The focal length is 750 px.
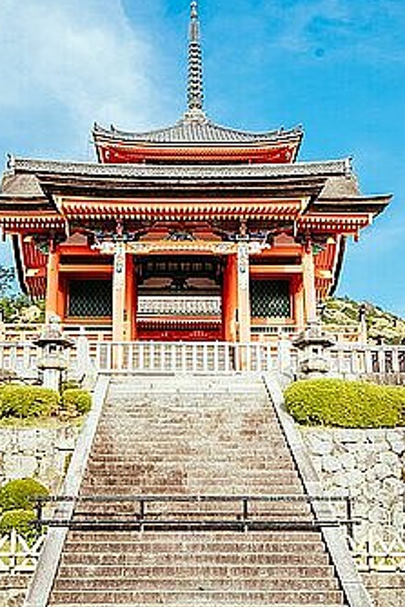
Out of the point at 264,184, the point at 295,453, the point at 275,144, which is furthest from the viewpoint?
the point at 275,144

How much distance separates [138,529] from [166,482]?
173 cm

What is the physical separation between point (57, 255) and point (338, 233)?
31.7 ft

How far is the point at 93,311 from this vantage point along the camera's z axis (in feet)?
85.7

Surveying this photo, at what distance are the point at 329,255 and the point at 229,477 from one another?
1676 centimetres

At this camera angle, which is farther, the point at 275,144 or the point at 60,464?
the point at 275,144

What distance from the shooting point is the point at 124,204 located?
2324cm

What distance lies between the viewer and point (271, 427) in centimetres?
1486

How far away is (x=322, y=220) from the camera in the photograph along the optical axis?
25232mm

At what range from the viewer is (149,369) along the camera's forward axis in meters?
18.6

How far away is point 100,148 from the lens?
29.4 metres

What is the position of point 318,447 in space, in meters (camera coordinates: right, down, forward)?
(2.31, 2.87, 14.91)

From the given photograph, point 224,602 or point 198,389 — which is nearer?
point 224,602

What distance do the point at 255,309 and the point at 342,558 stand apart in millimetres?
16638

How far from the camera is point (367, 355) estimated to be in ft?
59.5

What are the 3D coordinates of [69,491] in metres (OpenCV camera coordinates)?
(-2.13, 3.01, 11.98)

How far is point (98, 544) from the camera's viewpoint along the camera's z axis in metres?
10.6

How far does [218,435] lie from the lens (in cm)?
1458

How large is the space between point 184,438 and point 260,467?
1.79m

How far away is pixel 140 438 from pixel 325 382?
13.3ft

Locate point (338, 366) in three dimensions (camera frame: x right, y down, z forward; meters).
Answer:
(3.29, 1.51, 18.14)

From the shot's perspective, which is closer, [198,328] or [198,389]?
[198,389]

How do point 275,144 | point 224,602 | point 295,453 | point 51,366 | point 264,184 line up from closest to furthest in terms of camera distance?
point 224,602
point 295,453
point 51,366
point 264,184
point 275,144
